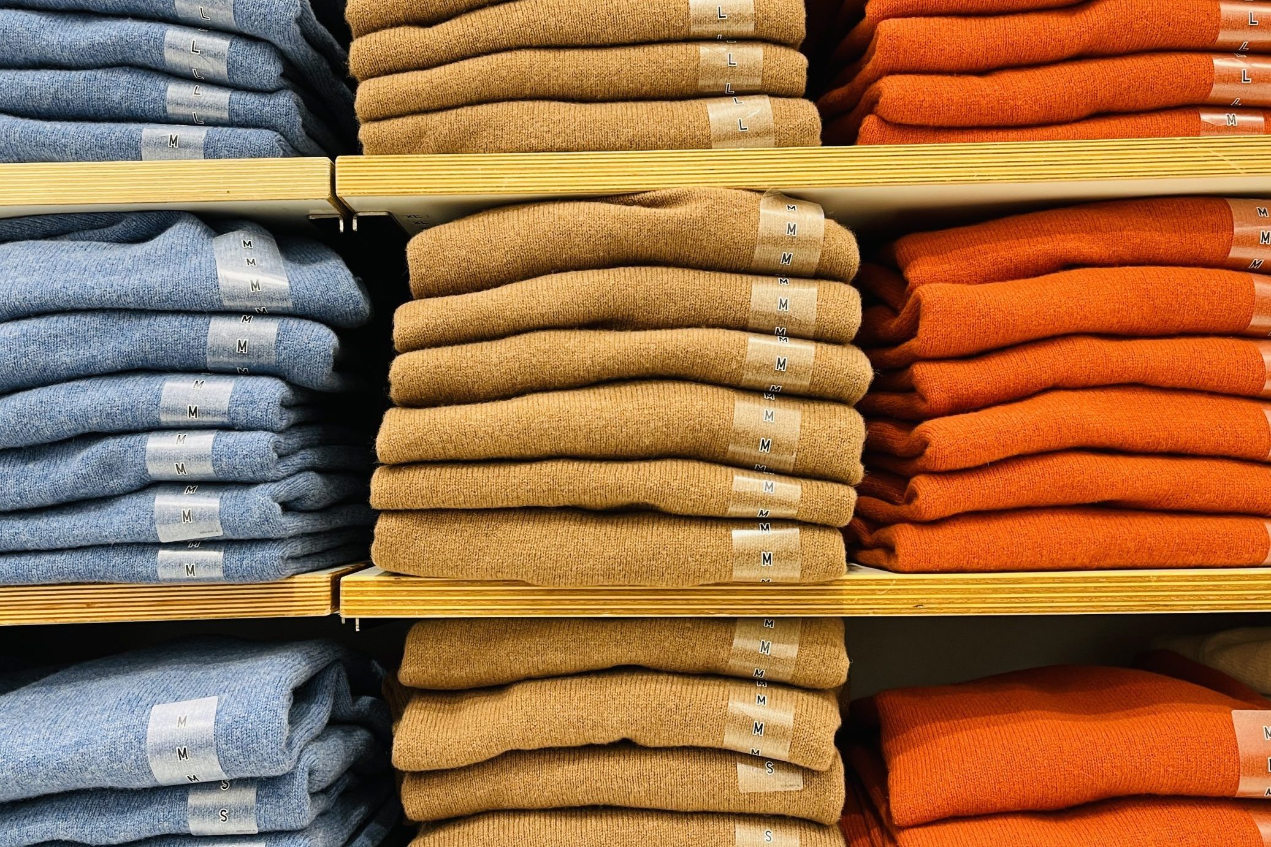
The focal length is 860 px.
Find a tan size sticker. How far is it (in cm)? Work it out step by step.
Location: (788, 235)
Edge pixels: (787, 197), (790, 273)
Span in the image = √((790 − 787)² + (273 − 197)²) = 76 px
Real span ≈ 5.0 cm
Depth = focal length × real span ÷ span in the image = 860 × 5.0 ÷ 76 = 56.6 cm
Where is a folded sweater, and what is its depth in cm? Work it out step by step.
Location: (612, 489)
Edge pixels: (371, 482), (856, 497)
Span in the image = √((856 − 371)² + (497 − 482)²) = 485 px
Real span ≈ 30.6 cm
Depth = focal length × real span ÷ span in the image = 860 × 30.6 ÷ 485 = 54.3 cm
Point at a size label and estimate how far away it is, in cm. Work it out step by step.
Location: (183, 742)
Edge pixels: (183, 700), (183, 782)
Span in the image = 782 − 700 = 82 px
Real span ≈ 5.1 cm
Depth = focal length × real span ÷ span in the image = 860 × 5.1 ÷ 82 = 53.5 cm
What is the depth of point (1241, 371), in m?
0.573
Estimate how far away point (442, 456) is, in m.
0.550
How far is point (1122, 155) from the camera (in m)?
0.561
